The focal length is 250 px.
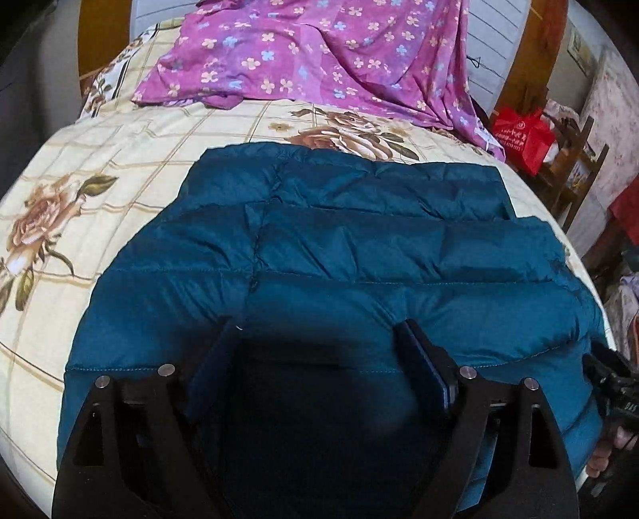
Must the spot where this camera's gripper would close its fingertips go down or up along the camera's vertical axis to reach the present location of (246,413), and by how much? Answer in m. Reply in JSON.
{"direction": "down", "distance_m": 0.027}

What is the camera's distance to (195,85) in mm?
420

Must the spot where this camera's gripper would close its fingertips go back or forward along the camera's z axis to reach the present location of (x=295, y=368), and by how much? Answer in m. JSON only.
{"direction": "back", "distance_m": 0.028}

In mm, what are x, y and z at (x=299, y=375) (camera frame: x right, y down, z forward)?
(-7, 50, 99)

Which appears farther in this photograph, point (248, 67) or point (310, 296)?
point (248, 67)

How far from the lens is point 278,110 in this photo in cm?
44.7

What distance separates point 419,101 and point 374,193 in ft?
2.79

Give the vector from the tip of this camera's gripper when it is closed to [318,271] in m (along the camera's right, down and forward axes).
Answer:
(0.001, -0.029, 0.000)

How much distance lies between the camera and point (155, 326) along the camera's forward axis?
9.6 centimetres

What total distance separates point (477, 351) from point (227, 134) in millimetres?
418

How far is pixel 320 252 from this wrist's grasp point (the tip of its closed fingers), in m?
0.04

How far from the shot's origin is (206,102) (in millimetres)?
417

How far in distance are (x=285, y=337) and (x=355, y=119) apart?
52.9 centimetres

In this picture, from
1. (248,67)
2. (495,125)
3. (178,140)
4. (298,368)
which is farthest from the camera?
(495,125)

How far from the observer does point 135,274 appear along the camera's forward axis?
11.1cm

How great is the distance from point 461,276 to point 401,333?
2.45 inches

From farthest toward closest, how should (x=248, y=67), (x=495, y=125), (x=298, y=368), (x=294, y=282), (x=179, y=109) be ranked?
(x=495, y=125)
(x=248, y=67)
(x=179, y=109)
(x=294, y=282)
(x=298, y=368)

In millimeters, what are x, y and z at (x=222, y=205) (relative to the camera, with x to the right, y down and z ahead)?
(-64, -38, 157)

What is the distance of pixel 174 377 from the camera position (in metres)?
0.06

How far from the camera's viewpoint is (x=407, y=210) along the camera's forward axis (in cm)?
17.0

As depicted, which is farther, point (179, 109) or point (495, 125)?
point (495, 125)

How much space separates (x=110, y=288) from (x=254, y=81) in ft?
1.94

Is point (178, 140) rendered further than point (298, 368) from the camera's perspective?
Yes

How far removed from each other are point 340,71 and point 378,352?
889 millimetres

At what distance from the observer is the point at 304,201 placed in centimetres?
16.8

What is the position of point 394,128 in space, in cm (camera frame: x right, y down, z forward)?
(18.8, -31.7, 50.9)

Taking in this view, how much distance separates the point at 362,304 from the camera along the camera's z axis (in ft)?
0.39
